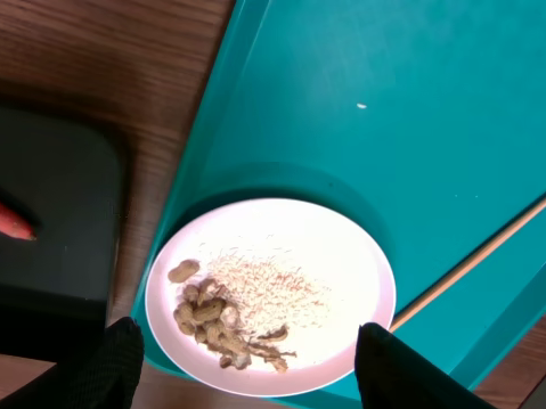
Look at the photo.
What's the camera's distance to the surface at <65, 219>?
258 mm.

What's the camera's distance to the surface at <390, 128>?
245 mm.

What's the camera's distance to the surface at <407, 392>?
69 mm.

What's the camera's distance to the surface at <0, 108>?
221 mm.

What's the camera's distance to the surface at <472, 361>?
331 mm.

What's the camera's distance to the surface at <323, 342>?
307 mm.

